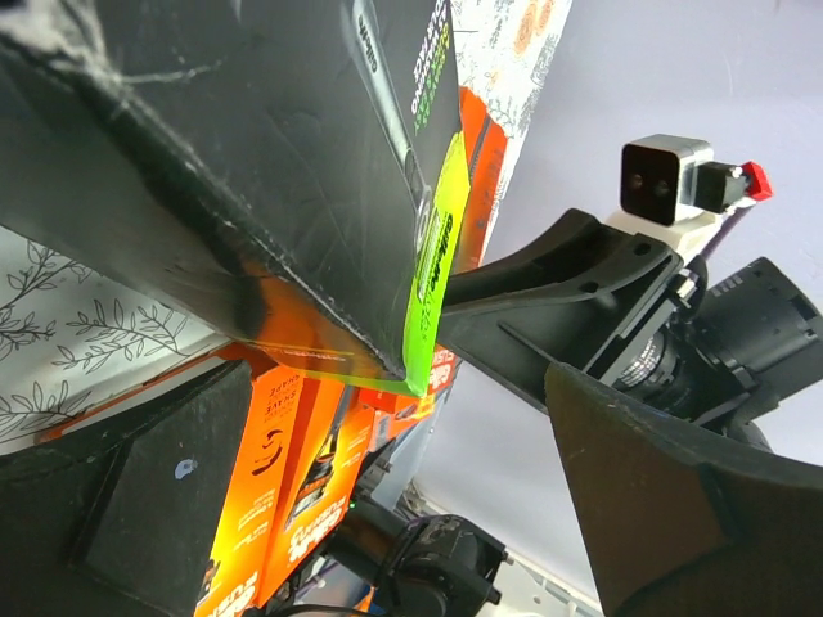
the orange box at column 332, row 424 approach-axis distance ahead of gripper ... 2 inches
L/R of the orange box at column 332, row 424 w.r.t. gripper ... left
